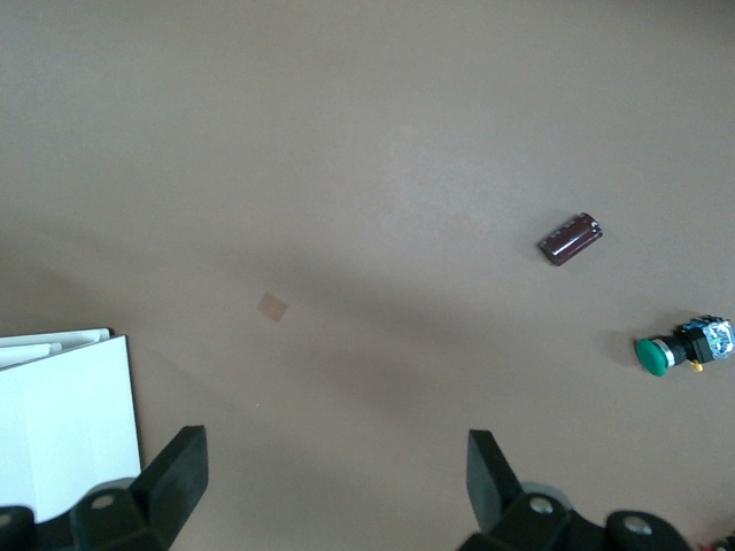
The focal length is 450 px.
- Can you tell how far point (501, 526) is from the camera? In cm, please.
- That's 9.8 centimetres.
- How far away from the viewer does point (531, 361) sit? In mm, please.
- Its depth is about 464 millimetres.
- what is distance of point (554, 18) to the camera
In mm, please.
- 430 millimetres.
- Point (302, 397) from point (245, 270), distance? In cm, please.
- Around 15.7 centimetres, point to point.
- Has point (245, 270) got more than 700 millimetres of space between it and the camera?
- no
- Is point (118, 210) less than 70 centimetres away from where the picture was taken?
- yes
